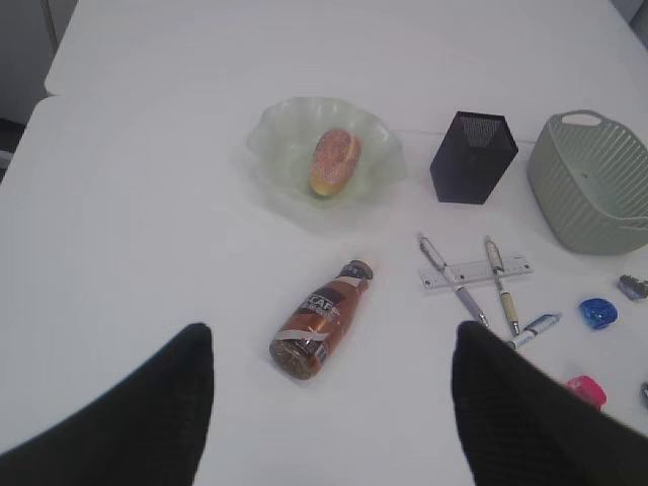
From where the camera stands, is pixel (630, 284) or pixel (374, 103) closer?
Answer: pixel (630, 284)
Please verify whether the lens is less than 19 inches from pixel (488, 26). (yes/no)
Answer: no
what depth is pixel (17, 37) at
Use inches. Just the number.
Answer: 52.6
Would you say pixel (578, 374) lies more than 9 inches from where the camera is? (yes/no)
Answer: yes
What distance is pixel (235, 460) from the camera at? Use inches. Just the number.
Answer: 18.4
